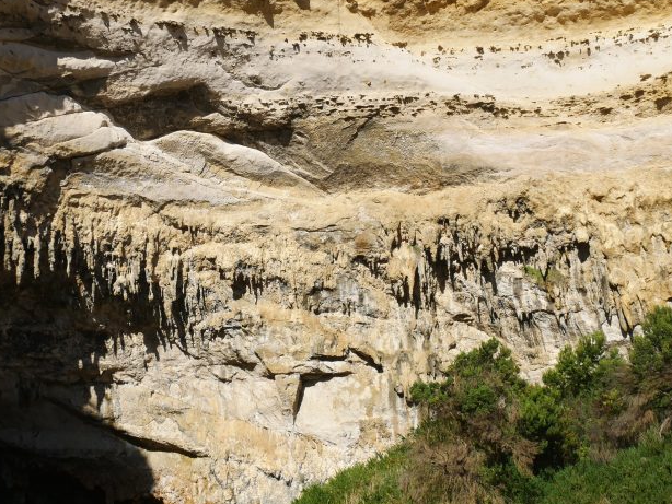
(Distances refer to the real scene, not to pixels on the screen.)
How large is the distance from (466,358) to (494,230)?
297 cm

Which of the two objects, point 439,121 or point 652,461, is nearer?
point 652,461

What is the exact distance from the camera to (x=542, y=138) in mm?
17757

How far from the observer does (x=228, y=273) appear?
16.9 meters

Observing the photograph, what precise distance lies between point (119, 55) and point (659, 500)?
422 inches

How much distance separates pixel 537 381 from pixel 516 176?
3636 mm

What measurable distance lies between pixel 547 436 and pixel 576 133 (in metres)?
5.92

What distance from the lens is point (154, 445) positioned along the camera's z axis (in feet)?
53.9

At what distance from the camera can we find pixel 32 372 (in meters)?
16.2

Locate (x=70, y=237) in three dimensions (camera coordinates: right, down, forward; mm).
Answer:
(-4351, -229, 15543)

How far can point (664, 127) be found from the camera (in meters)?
17.3

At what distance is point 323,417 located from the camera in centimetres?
1688

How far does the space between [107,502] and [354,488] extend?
4.76 metres

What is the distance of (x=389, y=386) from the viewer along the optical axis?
55.7ft

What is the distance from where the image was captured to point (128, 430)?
53.7 feet

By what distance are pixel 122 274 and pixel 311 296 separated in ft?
11.2

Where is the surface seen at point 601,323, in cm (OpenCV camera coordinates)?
(444, 119, 1678)

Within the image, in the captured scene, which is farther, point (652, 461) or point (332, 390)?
point (332, 390)

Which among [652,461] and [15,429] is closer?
[652,461]

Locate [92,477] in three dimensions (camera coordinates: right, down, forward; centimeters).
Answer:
(-417, 387, 1642)

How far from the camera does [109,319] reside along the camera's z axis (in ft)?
53.9
